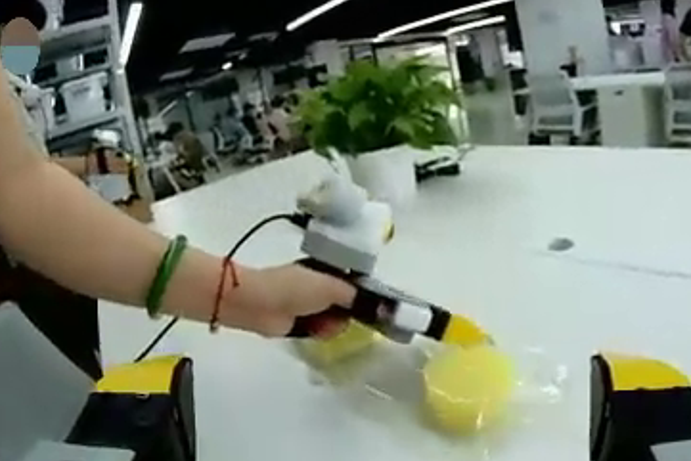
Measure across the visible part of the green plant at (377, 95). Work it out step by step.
True span ~ 17.6 cm
Edge pixels: (376, 63), (379, 147)
Span in pixels = sqrt((379 - 376)**2 + (147 - 63)**2) = 84 px
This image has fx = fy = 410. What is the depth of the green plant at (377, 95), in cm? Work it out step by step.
Distance = focal length * true span / span in pixels = 410 * 17.6 / 84 = 85.9 cm
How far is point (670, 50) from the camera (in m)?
3.790
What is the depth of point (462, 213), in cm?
75.8
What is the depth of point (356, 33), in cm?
540.9
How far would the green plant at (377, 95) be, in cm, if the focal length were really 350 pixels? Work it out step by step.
Distance = focal length * true span / span in pixels = 350 * 17.6 / 84 = 73.3 cm
